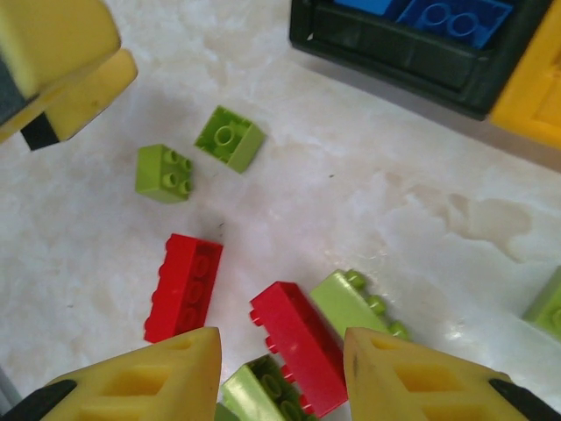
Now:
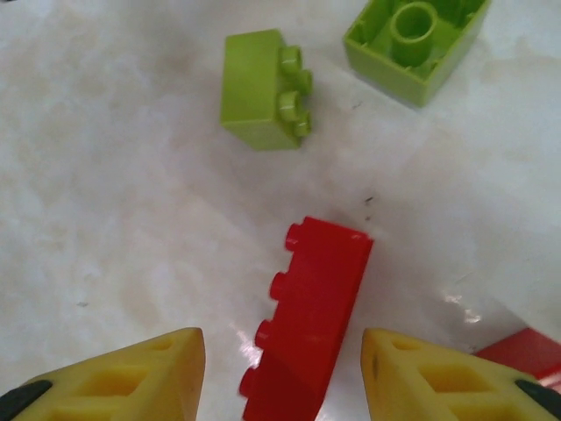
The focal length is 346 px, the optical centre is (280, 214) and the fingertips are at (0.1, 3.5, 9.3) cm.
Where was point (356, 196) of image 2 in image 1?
[215, 223]
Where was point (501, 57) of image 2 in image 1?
[280, 145]
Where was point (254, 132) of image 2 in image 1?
[155, 194]
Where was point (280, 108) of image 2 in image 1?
[162, 182]
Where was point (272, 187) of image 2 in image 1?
[174, 223]
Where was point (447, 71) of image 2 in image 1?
[247, 155]
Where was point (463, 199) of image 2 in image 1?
[264, 220]
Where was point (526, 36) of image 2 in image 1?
[290, 133]
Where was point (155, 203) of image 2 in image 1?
[113, 239]
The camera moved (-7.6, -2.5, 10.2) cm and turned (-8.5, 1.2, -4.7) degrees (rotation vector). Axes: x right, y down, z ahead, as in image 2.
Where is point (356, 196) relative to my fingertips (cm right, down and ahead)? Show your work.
Match in image 1: (215, 223)
Lens distortion: small
Without the rotation = (215, 223) rotated by (8.5, -1.2, 4.7) degrees = (208, 166)
Disparity in x = 208 - 356 = -148 px
Pixels from centre = 208 - 280 = -72 px
Depth = (focal length * move right - pixels from centre * move ahead) / disparity = (346 * (-7.6) - (-72) * 10.2) / (-148) = (-2629.6 - (-734.4)) / (-148) = -1895.2 / (-148) = 12.8 cm
Right of the camera = (x - centre x) * depth / focal length = (356 - 280) * 12.8 / 346 = 2.8 cm
Down from the camera = (y - centre y) * depth / focal length = (196 - 214) * 12.8 / 346 = -0.7 cm
Offset = (right, down, depth) - fingertips = (2.8, -0.7, 12.8) - (0.1, 3.5, 9.3) = (2.7, -4.2, 3.5) cm
Between the fingers? no
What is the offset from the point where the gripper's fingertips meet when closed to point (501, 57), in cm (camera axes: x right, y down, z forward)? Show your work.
Match in image 1: (280, 145)
Lens distortion: small
Without the rotation = (280, 145) rotated by (8.5, -1.2, 4.7) degrees = (281, 90)
Disparity in x = 281 - 501 = -220 px
Pixels from centre = 281 - 280 = 1 px
Depth = (focal length * move right - pixels from centre * move ahead) / disparity = (346 * (-7.6) - 1 * 10.2) / (-220) = (-2629.6 - 10.2) / (-220) = -2639.8 / (-220) = 12.0 cm
Right of the camera = (x - centre x) * depth / focal length = (501 - 280) * 12.0 / 346 = 7.7 cm
Down from the camera = (y - centre y) * depth / focal length = (57 - 214) * 12.0 / 346 = -5.4 cm
Offset = (right, down, depth) - fingertips = (7.7, -5.4, 12.0) - (0.1, 3.5, 9.3) = (7.6, -8.9, 2.7) cm
Between the fingers? no
